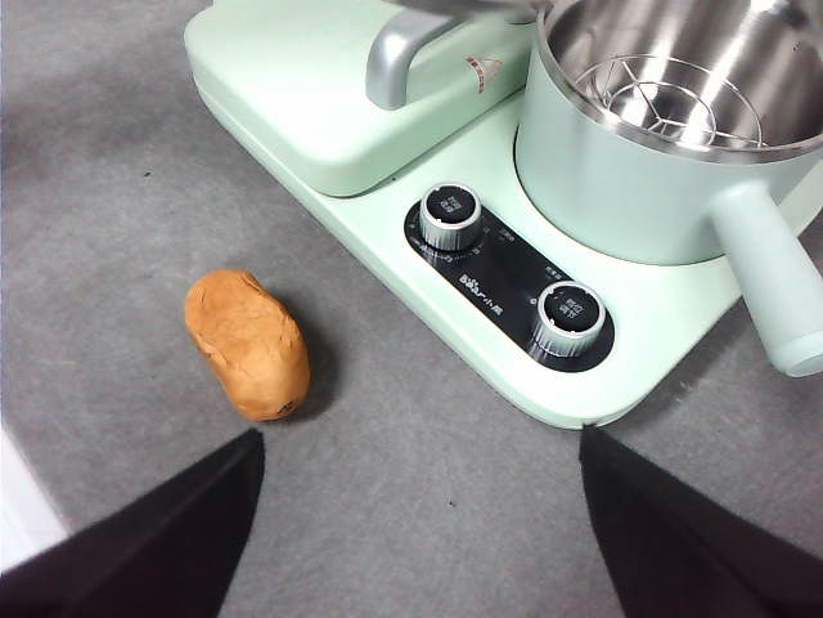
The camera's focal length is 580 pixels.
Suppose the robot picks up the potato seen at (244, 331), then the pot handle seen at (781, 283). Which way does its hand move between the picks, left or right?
right

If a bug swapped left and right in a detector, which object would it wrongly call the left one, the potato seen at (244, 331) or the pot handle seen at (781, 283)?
the pot handle

